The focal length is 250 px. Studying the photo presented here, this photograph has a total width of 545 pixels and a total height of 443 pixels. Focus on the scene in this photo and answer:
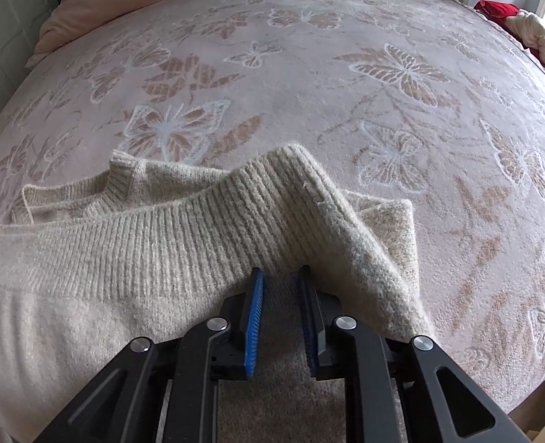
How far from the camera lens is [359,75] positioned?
23.3 centimetres

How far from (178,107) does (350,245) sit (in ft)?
0.688

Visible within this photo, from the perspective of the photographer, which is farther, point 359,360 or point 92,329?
point 92,329

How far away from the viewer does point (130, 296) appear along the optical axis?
127 mm

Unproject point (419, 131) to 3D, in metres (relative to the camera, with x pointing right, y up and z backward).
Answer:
(0.138, 0.084, -0.199)

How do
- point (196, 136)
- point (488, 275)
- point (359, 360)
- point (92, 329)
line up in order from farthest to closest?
point (196, 136) → point (488, 275) → point (92, 329) → point (359, 360)

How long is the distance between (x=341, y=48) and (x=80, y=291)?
369 mm

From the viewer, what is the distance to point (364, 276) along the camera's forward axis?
10.4cm

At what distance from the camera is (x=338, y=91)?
0.730ft

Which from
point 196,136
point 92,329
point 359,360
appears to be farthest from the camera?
point 196,136

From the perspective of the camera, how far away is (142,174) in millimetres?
157

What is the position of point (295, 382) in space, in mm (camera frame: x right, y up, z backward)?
(10, -78, -105)

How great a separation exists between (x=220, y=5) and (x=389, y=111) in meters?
0.451

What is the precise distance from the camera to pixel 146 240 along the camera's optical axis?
13.9cm

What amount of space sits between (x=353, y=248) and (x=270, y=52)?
0.873 ft

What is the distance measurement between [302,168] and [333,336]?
86 mm

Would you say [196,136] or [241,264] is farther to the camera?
[196,136]

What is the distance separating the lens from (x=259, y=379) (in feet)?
0.354

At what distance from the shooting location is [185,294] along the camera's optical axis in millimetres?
127

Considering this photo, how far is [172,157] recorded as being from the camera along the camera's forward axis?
0.637ft

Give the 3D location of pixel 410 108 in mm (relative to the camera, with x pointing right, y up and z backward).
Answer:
(140, 115, -212)

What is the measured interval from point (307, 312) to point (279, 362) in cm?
4.0

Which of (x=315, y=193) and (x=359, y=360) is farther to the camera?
(x=315, y=193)
